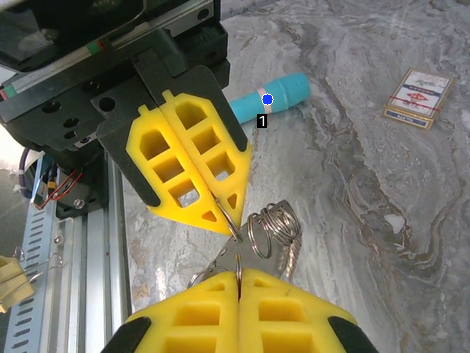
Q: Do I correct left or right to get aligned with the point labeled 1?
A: Right
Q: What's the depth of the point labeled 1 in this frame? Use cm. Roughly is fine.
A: 39 cm
